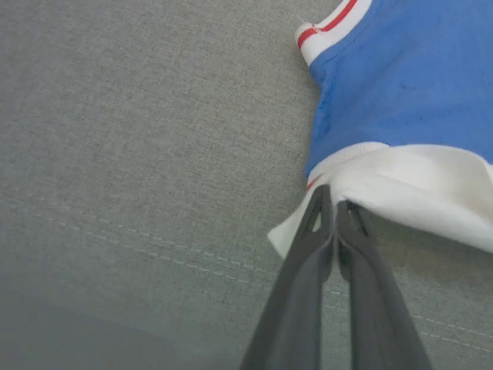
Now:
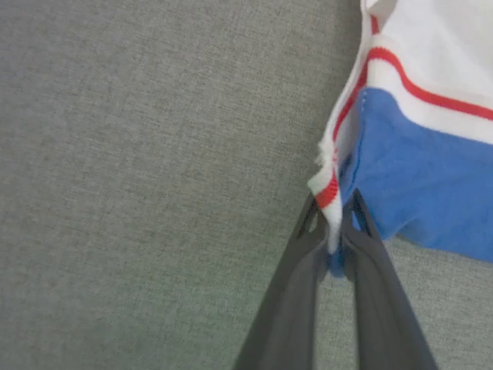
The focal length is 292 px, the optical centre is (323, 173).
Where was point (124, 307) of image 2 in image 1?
[182, 121]
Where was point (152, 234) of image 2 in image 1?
[213, 76]
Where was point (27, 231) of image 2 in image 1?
[119, 62]
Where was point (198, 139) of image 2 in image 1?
[252, 29]
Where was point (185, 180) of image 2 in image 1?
[241, 49]
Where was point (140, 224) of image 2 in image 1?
[204, 69]
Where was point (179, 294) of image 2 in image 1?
[227, 118]
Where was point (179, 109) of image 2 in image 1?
[240, 11]
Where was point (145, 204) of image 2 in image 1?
[210, 58]
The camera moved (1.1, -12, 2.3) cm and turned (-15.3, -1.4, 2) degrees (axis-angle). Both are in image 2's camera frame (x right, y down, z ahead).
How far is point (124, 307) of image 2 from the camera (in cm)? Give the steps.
Match in image 1: (182, 121)
Lens distortion: too large to triangulate
Depth by eye: about 11.8 cm
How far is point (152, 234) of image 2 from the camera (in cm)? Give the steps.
Match in image 1: (213, 76)
Lens distortion: small
Corrected for the turn = (213, 76) rotated by (15.3, 1.4, -2) degrees = (201, -15)
Shift in y = -15 - 234 = -249 px
Pixels from centre = -15 - 173 = -188 px
Depth = (focal length * move down - pixels from centre * move ahead) / shift = (292 * (-12) - (-188) * 2.3) / (-249) = (-3504 - (-432.4)) / (-249) = -3071.6 / (-249) = 12.3 cm
